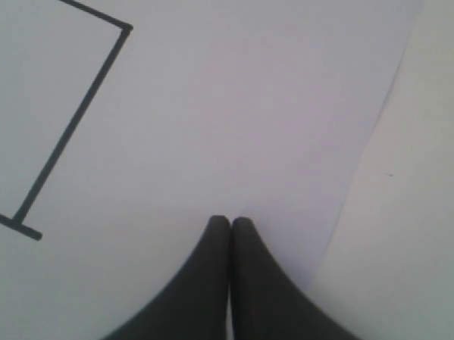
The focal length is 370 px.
required fingertip move to reach the small thin black-outlined square (millimeters) = 75 left / 8 up / 14 forward
the white paper sheet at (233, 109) forward distance from tips along the tool axis (millimeters) = 40
